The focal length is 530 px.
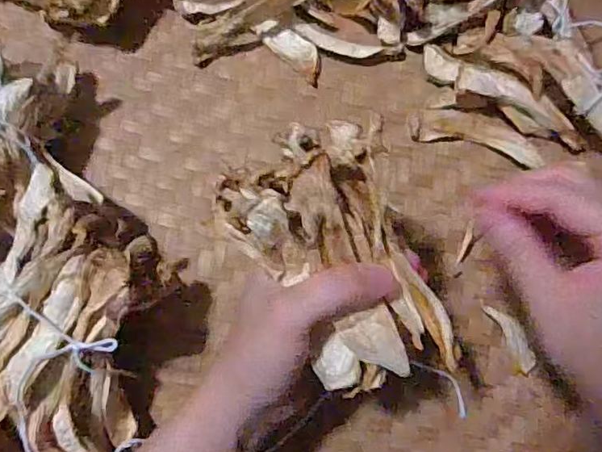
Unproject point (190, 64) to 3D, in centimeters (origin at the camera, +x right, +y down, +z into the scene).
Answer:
(-8.5, -12.5, 40.9)

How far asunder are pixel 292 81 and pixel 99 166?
0.15 metres

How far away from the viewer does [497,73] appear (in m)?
0.39

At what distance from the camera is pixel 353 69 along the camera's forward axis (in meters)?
0.41

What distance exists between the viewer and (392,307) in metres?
0.27

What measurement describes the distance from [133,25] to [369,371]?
313mm

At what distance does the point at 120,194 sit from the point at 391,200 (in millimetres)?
195

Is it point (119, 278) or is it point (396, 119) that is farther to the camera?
point (396, 119)

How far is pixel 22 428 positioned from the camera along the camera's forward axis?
295 millimetres

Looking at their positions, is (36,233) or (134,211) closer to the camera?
(36,233)

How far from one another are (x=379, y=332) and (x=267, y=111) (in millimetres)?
205

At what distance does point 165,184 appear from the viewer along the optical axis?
1.254ft

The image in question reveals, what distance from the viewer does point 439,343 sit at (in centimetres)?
28.0

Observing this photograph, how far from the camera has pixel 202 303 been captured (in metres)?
0.37

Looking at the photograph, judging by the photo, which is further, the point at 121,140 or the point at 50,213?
the point at 121,140

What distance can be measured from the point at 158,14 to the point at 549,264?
332 mm

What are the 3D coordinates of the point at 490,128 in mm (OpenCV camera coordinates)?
(143, -74, 402)

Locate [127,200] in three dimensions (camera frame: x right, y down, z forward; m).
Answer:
(-0.124, -0.018, 0.377)

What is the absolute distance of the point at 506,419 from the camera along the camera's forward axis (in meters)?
0.39

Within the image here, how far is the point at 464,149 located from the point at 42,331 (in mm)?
310

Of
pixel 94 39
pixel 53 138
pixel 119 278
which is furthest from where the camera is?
pixel 94 39

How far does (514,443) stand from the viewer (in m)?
0.38

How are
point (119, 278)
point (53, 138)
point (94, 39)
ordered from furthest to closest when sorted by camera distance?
point (94, 39)
point (53, 138)
point (119, 278)
